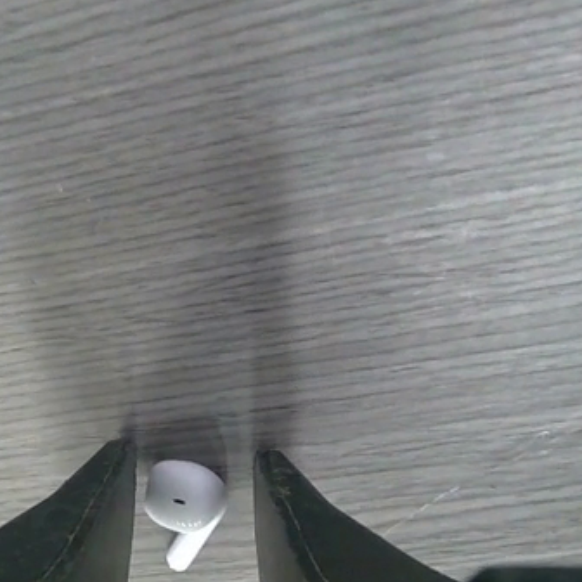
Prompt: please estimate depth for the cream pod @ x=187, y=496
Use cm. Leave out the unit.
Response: 14.6

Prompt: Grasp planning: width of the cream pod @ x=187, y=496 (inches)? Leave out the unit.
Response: 0.6

